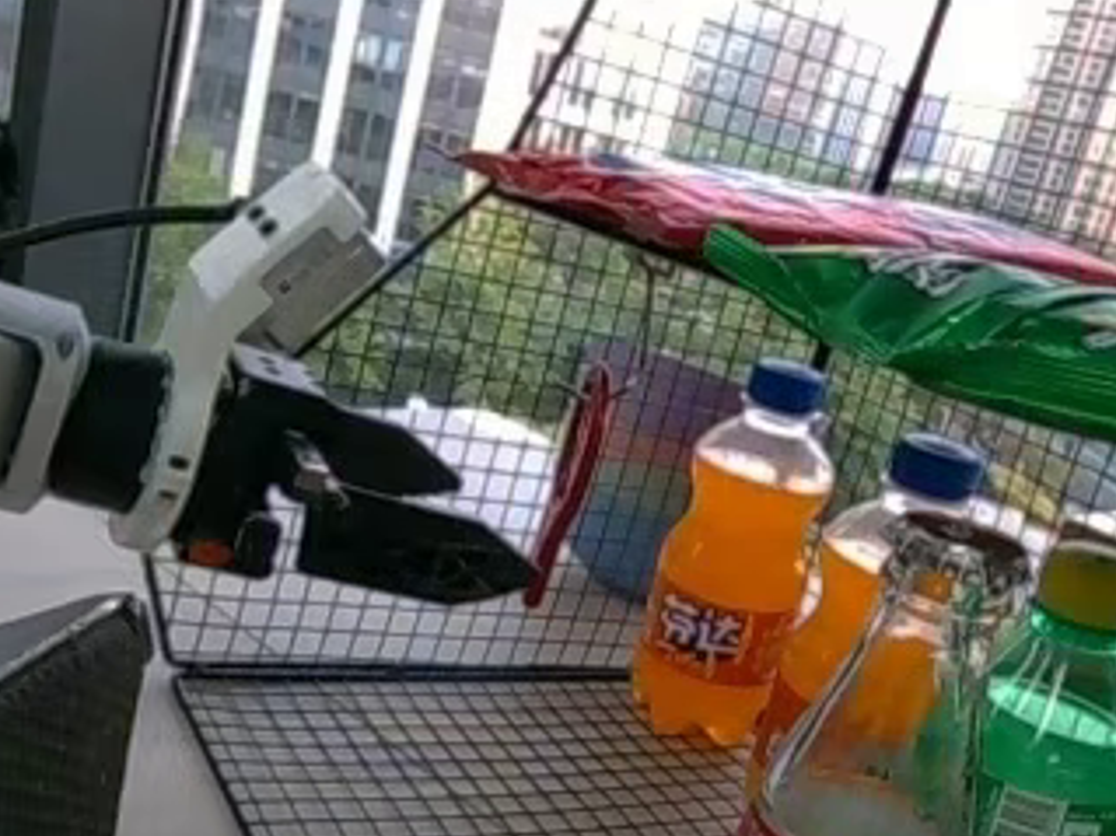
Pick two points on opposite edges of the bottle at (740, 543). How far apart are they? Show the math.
Physical span ≈ 14.8 cm
Endpoints: (694, 730), (786, 360)
Apparent span = √((786 − 694)² + (730 − 360)²) = 381 px
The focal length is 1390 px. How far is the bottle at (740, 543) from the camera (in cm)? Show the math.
Depth = focal length × physical span ÷ apparent span = 1390 × 14.8 ÷ 381 = 54.0 cm
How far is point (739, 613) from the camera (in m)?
0.529
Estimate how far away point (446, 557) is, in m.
0.417
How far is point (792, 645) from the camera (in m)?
0.470
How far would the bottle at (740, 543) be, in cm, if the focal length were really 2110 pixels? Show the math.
Depth = focal length × physical span ÷ apparent span = 2110 × 14.8 ÷ 381 = 82.0 cm
